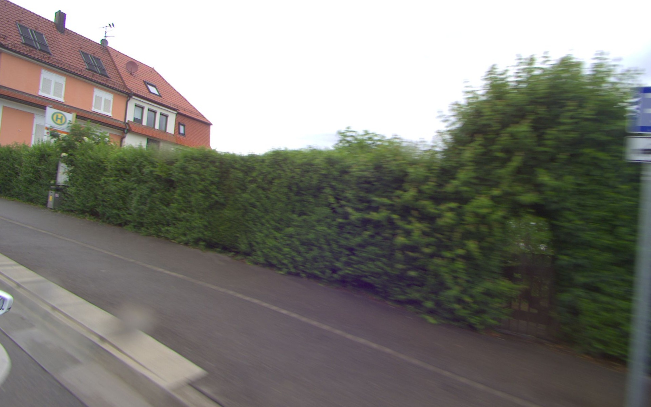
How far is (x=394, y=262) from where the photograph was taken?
18.3ft

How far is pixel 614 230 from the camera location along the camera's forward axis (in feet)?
14.5

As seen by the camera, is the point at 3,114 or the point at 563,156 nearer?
the point at 563,156

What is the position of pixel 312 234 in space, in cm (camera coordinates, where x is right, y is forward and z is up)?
(-28, 635, -40)

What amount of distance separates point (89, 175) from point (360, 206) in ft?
29.7

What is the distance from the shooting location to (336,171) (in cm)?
621

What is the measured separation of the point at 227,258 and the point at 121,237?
2957 mm

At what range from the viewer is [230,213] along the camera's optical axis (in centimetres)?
742

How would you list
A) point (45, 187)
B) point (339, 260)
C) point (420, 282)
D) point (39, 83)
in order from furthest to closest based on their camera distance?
1. point (39, 83)
2. point (45, 187)
3. point (339, 260)
4. point (420, 282)

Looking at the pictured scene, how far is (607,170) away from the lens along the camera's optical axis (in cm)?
439

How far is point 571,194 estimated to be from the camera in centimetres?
456

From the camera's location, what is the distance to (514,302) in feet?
18.4

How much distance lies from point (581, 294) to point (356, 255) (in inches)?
130

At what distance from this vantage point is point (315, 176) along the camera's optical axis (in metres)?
6.39

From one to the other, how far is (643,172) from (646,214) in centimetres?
51

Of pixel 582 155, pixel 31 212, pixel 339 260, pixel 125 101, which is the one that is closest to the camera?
pixel 582 155

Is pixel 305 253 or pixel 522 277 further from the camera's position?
pixel 305 253

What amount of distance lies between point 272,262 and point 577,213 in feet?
17.1

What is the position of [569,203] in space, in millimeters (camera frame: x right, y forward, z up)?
(3316, 4569, 119)

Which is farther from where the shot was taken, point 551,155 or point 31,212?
point 31,212

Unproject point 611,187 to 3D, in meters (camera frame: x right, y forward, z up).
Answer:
(3.72, 4.37, 0.32)

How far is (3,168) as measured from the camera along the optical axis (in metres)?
13.5

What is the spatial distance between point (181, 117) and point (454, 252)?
111 feet
